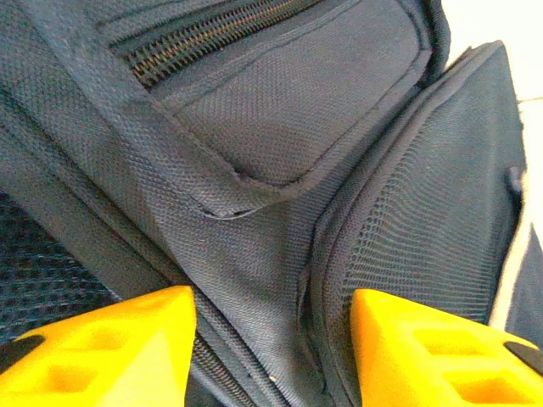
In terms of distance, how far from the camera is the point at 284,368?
93 mm

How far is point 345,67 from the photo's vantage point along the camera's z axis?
122mm

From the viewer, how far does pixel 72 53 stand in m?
0.069

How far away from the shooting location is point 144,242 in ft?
0.271

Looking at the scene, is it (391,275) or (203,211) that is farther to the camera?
(391,275)

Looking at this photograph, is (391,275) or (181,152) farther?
(391,275)

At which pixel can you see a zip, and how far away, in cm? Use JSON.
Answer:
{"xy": [195, 38], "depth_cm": 8.8}

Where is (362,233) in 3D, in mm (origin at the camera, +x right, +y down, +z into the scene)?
(27, 9, 98)

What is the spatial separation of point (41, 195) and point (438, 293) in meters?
0.142

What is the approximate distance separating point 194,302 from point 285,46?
0.272ft

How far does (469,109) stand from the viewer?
0.539 ft

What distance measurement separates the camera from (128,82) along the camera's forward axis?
0.072 metres

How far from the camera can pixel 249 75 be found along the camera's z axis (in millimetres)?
95

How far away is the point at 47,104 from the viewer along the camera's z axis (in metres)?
0.071

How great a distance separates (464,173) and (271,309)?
0.125 metres

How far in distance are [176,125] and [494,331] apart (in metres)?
0.082

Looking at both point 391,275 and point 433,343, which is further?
point 391,275

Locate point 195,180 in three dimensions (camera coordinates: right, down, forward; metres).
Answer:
(-0.018, -0.005, 0.079)
